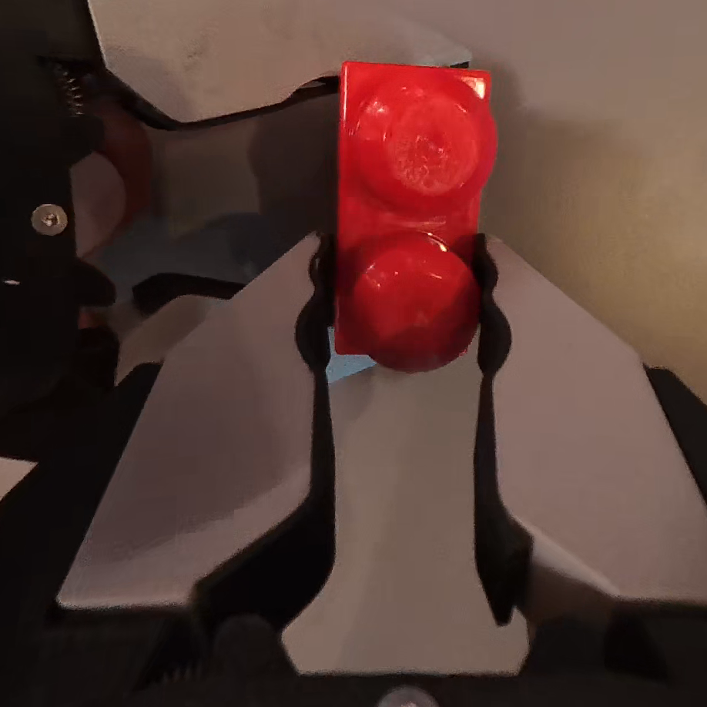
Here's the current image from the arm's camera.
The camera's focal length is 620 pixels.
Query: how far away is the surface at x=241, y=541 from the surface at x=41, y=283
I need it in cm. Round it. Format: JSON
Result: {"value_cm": 7}
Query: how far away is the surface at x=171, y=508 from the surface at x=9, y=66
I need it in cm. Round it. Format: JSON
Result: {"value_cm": 8}
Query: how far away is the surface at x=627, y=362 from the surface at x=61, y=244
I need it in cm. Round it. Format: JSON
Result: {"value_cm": 10}
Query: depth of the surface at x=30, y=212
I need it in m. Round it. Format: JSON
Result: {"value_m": 0.11}
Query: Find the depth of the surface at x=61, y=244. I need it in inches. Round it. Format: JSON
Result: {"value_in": 5}
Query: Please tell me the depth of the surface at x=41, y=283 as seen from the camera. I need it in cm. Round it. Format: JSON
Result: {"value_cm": 12}
